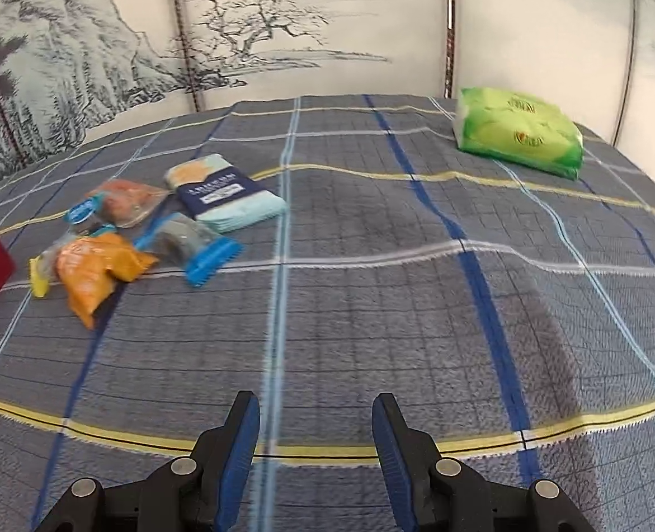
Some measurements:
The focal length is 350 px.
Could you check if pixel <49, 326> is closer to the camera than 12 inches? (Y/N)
Y
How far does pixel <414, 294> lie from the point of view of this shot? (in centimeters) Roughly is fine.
~17 centimeters
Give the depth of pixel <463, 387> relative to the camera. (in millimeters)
~133 millimeters
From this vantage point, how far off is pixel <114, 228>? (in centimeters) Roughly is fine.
~24 centimeters
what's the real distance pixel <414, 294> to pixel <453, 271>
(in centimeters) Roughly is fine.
~3 centimeters
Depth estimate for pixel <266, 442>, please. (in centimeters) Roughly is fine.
~12 centimeters
